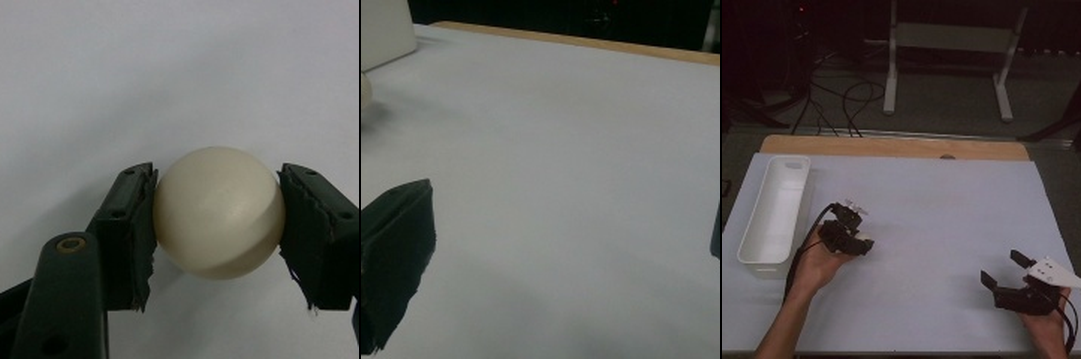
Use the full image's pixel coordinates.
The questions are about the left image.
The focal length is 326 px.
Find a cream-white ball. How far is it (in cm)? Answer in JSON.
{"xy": [218, 211], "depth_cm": 7.5}
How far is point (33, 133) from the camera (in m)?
0.146
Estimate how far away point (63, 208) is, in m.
0.139
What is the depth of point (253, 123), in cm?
15.4
